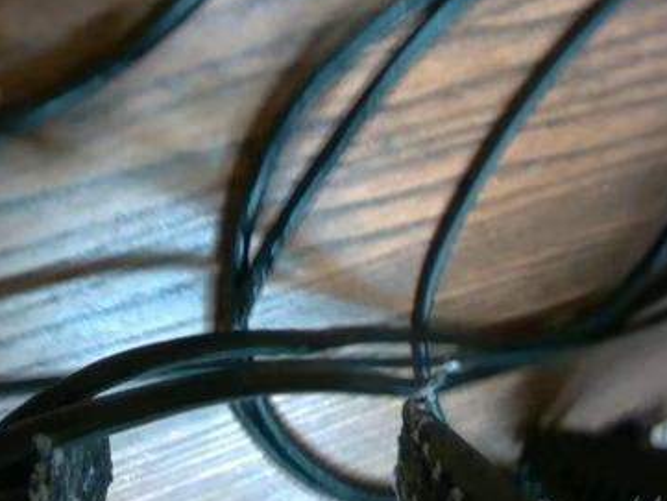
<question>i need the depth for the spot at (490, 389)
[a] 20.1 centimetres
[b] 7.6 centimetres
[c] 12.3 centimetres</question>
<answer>a</answer>
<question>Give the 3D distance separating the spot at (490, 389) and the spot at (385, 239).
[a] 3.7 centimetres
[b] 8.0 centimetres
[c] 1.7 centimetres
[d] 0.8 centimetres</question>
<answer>b</answer>
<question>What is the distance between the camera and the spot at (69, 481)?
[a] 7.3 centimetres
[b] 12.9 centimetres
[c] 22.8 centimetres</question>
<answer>a</answer>
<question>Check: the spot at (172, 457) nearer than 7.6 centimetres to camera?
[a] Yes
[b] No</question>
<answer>b</answer>
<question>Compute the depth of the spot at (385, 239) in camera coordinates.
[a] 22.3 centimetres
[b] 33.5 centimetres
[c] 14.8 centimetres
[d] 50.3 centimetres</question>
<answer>c</answer>
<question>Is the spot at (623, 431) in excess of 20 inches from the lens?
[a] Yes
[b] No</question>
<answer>b</answer>
